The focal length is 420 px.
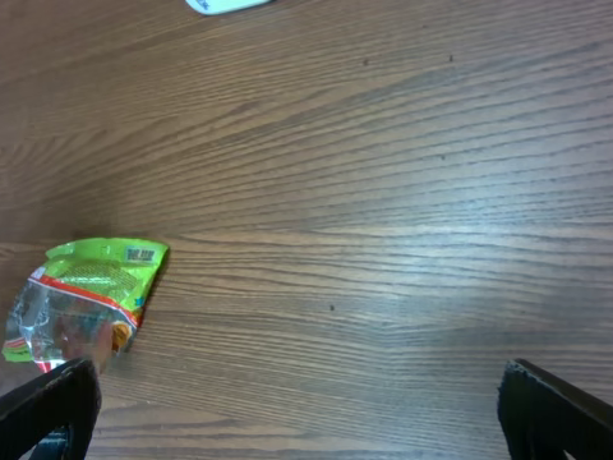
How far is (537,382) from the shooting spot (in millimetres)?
82

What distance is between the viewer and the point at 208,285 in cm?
37.9

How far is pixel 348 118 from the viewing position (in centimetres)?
34.2

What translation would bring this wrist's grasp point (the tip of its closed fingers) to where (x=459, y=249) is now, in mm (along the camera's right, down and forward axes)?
(113, -20, 206)

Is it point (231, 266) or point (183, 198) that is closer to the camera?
point (231, 266)

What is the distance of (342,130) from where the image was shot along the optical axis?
343mm

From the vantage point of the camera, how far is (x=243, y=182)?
37.5cm

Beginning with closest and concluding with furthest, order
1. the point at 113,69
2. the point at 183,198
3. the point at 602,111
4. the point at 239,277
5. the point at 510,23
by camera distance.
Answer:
the point at 602,111 → the point at 510,23 → the point at 239,277 → the point at 183,198 → the point at 113,69

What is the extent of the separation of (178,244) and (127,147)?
12.6 centimetres

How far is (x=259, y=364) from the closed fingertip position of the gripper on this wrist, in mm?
274

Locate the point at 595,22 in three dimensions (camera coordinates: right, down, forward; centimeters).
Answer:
(19.5, -14.0, 28.1)

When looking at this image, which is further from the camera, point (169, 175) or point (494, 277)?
point (169, 175)

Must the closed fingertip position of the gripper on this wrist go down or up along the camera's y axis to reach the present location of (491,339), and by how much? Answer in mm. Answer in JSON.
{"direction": "down", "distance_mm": 41}

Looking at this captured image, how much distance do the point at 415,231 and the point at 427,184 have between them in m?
0.037

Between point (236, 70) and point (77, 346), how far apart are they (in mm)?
294

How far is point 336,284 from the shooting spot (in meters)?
0.334

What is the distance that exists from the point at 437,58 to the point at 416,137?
6.3 cm

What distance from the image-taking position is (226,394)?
0.364 meters

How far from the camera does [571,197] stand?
0.911ft

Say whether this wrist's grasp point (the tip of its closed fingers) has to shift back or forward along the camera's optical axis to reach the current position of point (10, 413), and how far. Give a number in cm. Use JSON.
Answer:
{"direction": "back", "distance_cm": 2.9}

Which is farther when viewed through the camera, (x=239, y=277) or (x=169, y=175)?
(x=169, y=175)

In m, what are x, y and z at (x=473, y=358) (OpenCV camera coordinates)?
(0.117, 0.090, 0.292)

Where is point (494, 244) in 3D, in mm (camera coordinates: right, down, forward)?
(132, 10, 293)

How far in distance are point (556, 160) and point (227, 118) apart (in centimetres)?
27.1

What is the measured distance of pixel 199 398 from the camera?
1.227ft

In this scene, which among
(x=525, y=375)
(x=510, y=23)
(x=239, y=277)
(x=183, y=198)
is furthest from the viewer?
(x=183, y=198)

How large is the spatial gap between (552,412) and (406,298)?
0.238 metres
